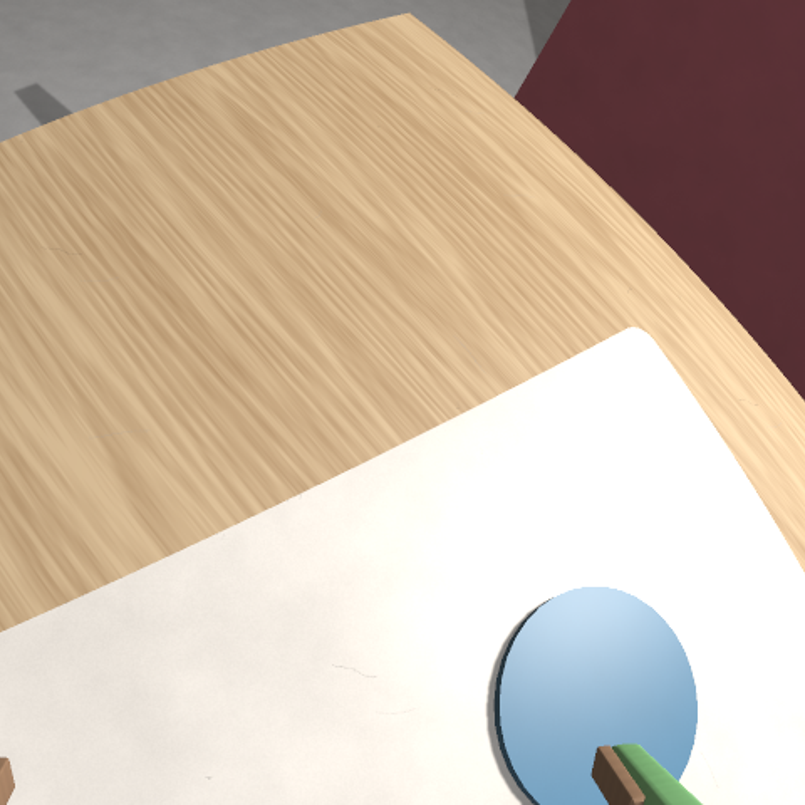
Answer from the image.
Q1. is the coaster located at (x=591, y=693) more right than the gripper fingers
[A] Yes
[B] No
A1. [A]

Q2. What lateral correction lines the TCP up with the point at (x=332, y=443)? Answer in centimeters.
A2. Right: 1.5 centimeters

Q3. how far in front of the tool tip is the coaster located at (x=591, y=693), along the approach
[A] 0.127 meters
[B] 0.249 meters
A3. [A]

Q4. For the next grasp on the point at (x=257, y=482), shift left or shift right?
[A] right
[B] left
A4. [B]

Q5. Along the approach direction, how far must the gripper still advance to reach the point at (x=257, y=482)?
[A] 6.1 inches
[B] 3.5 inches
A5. [A]

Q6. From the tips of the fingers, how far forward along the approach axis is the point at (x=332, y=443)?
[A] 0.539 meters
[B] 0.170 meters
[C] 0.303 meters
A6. [B]

